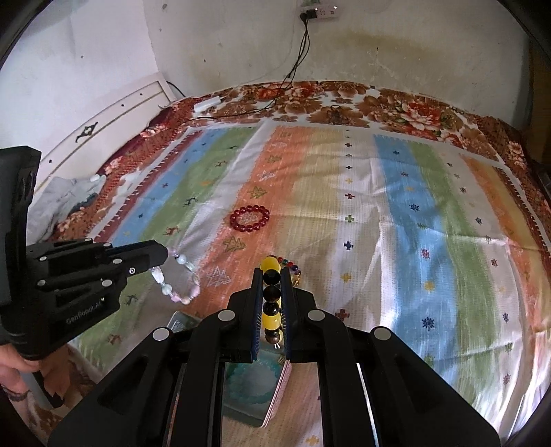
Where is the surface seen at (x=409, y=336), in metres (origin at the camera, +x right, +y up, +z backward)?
(0.180, -0.149, -0.210)

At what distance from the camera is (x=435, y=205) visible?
35.3 cm

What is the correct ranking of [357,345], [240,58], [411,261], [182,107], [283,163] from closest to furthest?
[357,345] < [411,261] < [283,163] < [240,58] < [182,107]

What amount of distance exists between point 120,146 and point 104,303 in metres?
1.04

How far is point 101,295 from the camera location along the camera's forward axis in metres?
0.08

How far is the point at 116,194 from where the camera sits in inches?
21.03

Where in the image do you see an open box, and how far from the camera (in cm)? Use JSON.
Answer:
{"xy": [255, 388], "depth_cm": 19.7}

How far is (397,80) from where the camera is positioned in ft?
2.18

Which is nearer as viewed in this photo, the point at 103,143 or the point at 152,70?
the point at 103,143

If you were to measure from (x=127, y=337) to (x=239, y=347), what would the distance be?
315mm

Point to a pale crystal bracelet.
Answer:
(177, 282)

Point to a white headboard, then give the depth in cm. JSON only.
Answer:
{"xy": [121, 113], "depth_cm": 76.1}

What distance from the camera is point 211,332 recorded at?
0.217 feet

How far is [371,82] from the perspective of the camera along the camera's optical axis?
722 mm

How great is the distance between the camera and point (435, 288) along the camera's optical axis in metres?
0.24

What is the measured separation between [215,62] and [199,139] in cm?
58.3

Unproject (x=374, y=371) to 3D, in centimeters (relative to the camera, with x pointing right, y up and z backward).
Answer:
(3.4, -5.0, -5.3)

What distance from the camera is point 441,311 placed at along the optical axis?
0.22 meters

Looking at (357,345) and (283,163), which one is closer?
(357,345)

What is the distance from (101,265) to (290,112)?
796 mm
